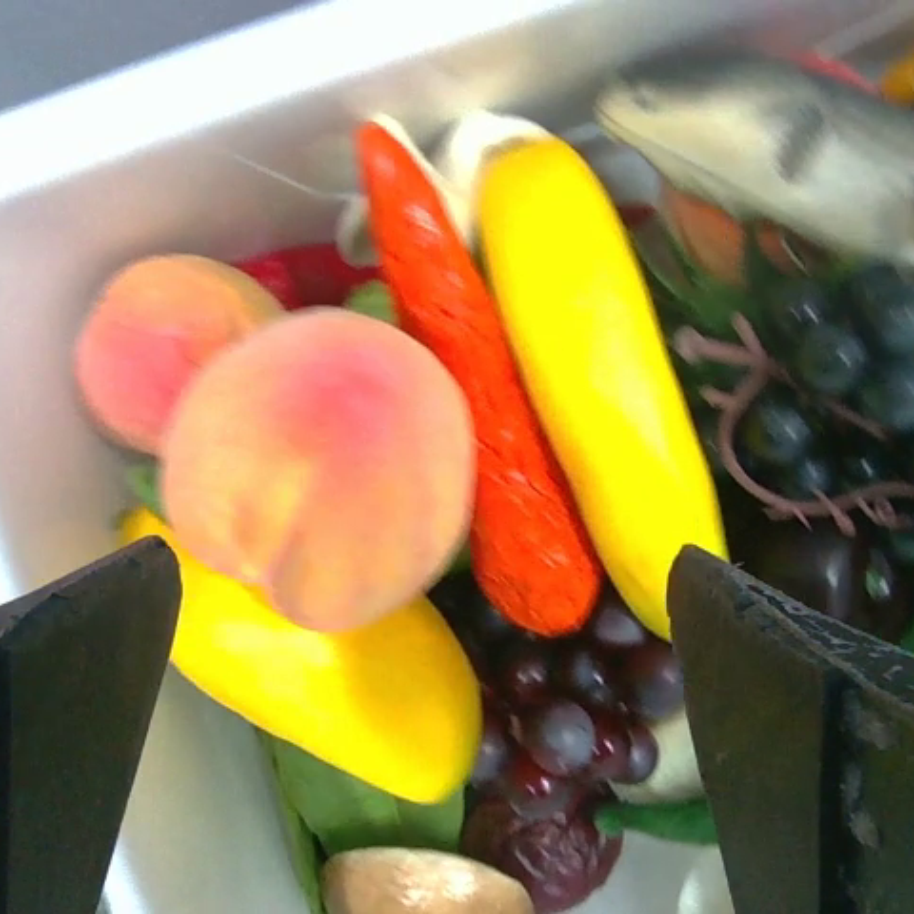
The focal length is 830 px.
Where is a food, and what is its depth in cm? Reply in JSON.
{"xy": [317, 442], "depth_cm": 17.3}
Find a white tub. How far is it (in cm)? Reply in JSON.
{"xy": [99, 179], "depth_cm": 18.7}
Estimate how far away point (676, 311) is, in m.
0.216
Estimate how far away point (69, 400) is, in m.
0.223
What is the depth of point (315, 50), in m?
0.181
